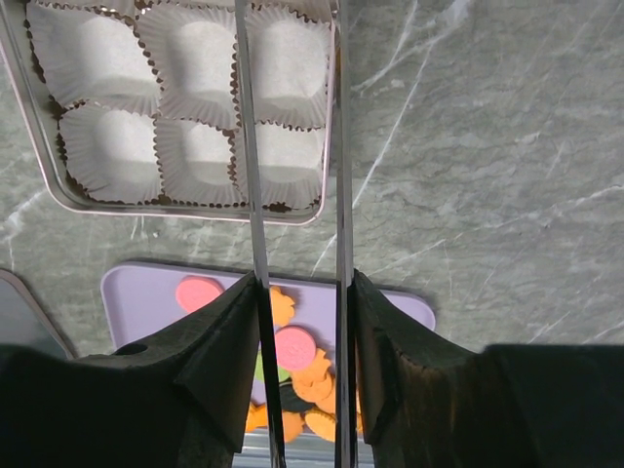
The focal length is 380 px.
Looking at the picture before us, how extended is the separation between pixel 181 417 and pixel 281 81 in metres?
0.217

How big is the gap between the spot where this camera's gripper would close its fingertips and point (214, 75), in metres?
0.162

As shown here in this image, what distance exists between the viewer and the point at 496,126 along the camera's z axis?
0.896ft

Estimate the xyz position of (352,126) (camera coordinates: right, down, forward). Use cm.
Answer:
(2.4, -7.6, 27.7)

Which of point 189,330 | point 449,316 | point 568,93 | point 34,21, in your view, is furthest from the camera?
point 449,316

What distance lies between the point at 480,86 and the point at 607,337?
0.290 meters

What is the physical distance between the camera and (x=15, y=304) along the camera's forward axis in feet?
1.229

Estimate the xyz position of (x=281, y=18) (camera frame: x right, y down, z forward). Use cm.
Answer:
(-2.2, -12.3, 21.9)

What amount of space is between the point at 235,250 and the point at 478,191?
0.206 meters

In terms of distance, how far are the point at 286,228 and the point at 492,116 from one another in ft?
0.583

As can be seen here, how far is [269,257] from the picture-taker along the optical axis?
0.337 meters

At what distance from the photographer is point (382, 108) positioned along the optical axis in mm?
270

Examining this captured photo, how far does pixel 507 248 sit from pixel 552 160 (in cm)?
8.0

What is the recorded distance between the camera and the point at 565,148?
27.9 cm

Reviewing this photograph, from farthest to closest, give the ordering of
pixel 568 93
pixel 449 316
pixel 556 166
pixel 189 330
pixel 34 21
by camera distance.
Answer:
1. pixel 449 316
2. pixel 556 166
3. pixel 568 93
4. pixel 34 21
5. pixel 189 330

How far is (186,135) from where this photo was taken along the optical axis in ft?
0.896

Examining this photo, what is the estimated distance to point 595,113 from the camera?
266mm

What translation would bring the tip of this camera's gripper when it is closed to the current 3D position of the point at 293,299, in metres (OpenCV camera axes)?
(-0.018, 0.043, 0.196)

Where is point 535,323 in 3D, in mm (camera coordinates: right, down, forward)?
(208, 88, 366)

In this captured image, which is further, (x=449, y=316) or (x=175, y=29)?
(x=449, y=316)

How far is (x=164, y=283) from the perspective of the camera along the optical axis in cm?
35.2

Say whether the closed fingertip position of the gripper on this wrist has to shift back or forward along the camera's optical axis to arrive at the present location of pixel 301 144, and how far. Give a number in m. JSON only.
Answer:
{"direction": "forward", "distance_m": 0.129}

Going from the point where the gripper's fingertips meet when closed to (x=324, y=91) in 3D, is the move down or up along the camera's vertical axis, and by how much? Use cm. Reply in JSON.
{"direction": "up", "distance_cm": 10.8}

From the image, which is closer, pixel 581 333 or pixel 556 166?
pixel 556 166

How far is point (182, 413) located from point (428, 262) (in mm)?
294

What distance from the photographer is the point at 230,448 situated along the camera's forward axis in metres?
0.099

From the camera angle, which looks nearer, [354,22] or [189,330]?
[189,330]
